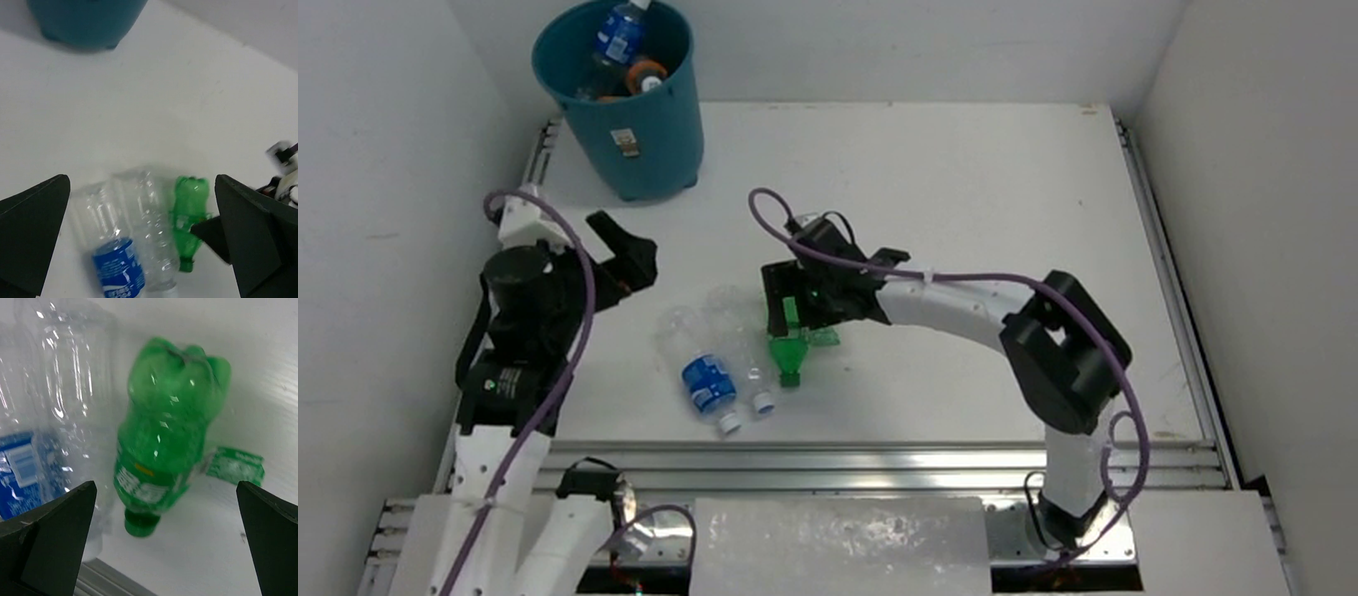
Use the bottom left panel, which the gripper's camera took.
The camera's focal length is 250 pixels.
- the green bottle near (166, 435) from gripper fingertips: 1.2 inches
